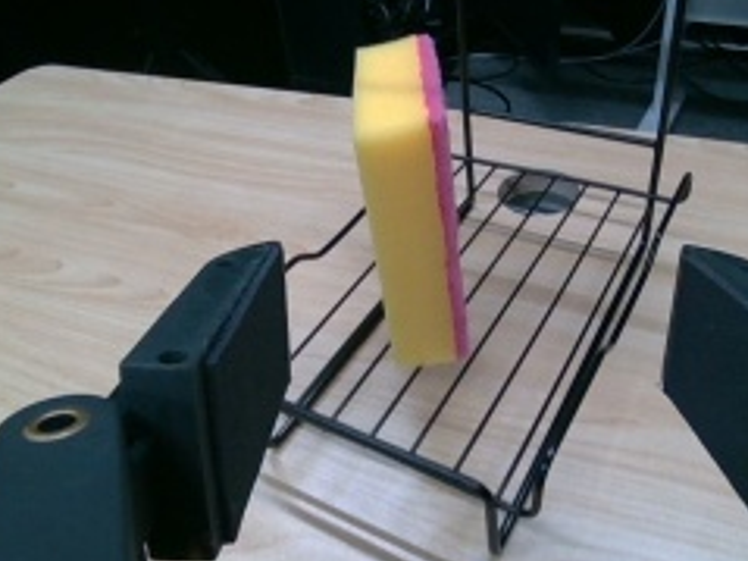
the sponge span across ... 1 in.
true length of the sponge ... 5 in.
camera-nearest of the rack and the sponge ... The sponge.
